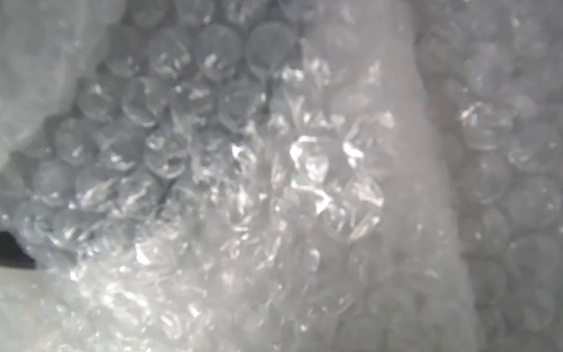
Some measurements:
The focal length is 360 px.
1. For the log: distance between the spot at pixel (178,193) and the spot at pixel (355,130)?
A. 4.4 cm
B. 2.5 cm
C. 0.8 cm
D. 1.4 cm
A. 4.4 cm
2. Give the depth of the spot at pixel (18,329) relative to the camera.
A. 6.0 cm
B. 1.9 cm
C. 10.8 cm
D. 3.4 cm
C. 10.8 cm
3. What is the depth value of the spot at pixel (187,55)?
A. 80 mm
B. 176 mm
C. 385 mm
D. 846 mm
A. 80 mm
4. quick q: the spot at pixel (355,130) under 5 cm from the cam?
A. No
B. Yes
A. No
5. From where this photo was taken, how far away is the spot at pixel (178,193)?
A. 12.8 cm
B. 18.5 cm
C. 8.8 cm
C. 8.8 cm
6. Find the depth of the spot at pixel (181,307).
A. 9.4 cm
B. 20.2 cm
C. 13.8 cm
A. 9.4 cm
